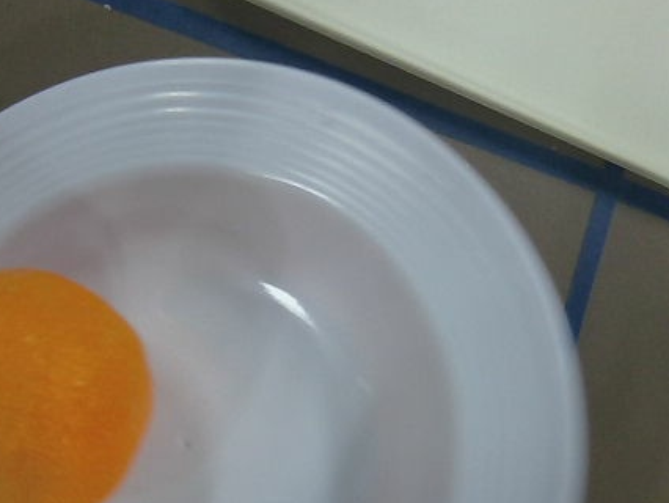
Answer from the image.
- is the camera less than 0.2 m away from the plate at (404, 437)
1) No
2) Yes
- 1) No
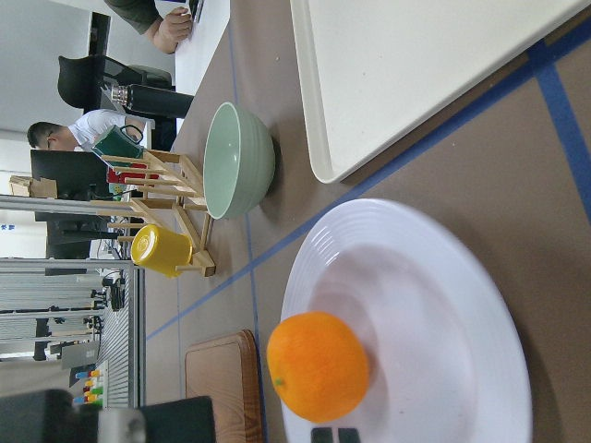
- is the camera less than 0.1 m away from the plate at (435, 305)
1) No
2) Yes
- 1) No
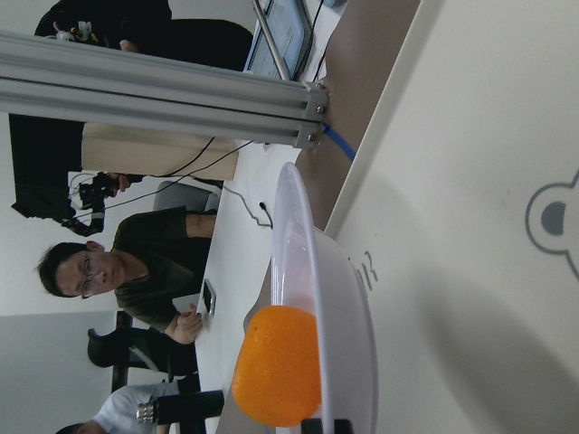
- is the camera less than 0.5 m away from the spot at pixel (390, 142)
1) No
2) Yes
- 2) Yes
